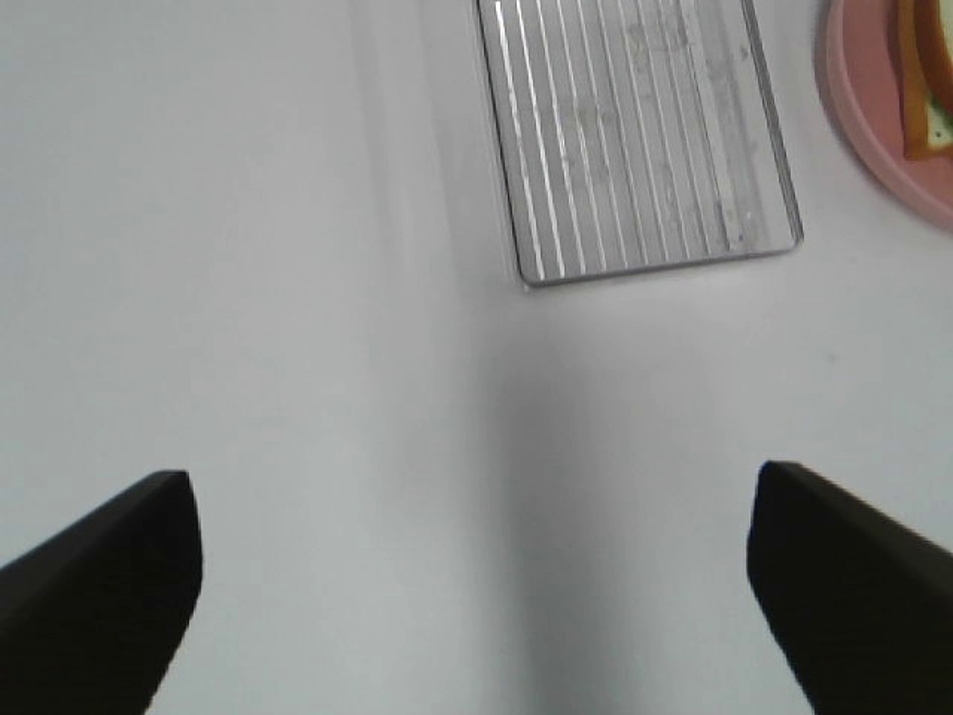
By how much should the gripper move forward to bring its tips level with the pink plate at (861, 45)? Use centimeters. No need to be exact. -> 33 centimeters
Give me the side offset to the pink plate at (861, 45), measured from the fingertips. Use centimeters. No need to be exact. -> 22 centimeters right
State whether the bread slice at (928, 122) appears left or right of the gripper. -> right
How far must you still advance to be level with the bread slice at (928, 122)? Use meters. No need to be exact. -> 0.29 meters
